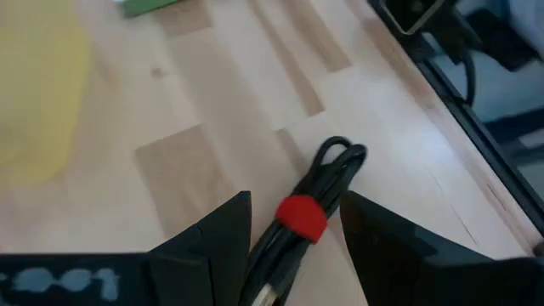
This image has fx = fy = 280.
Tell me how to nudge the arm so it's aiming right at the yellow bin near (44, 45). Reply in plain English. In the plane normal to the approach direction, the tool must move to align with the yellow bin near (44, 45) by 16.7 cm left and 6.3 cm up.
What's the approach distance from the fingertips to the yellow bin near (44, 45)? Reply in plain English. The axial distance from the jaws to the yellow bin near (44, 45) is 10.4 cm.
